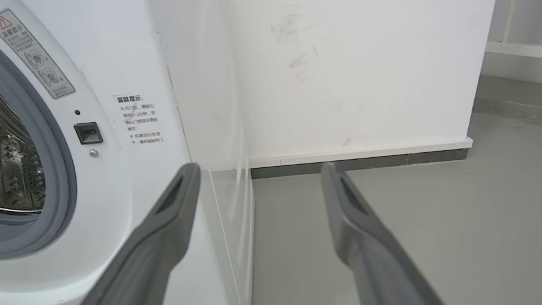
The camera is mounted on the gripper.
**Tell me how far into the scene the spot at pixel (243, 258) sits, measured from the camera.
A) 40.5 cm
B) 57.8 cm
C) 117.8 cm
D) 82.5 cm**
B) 57.8 cm

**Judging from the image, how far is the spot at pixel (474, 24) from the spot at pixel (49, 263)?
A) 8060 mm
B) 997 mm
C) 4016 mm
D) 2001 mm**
B) 997 mm

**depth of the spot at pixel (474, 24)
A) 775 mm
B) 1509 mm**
A) 775 mm

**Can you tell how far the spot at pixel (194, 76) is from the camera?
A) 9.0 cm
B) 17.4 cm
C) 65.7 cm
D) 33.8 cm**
D) 33.8 cm

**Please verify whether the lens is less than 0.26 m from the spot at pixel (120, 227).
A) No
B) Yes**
A) No

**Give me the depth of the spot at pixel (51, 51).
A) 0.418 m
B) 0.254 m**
B) 0.254 m

